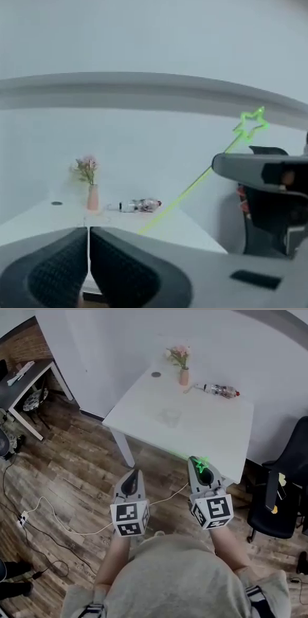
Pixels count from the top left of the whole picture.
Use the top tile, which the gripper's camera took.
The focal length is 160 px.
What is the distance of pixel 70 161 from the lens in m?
0.830

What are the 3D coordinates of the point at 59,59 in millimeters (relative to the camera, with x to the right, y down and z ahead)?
(-466, -524, 673)

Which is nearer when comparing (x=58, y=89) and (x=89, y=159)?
(x=89, y=159)

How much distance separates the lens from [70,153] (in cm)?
83.0

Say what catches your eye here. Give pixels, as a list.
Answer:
- star stick [252, 125]

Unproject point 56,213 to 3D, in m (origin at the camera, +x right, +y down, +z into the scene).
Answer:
(-0.432, 0.294, 0.628)

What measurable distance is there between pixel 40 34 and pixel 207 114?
3.752 feet

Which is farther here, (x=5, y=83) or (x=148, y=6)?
(x=148, y=6)

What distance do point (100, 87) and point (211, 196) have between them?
94.8 centimetres

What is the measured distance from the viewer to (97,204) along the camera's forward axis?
0.781 m

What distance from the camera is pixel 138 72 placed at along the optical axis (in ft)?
2.552

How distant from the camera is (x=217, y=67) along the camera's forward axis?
0.888 m

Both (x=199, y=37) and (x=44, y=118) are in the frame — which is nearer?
(x=44, y=118)

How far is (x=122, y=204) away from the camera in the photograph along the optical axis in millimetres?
811

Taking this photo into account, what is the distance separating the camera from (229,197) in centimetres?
107.2

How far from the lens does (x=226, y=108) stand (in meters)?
1.074

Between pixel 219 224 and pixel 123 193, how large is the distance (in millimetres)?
668

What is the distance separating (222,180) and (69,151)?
0.957 metres
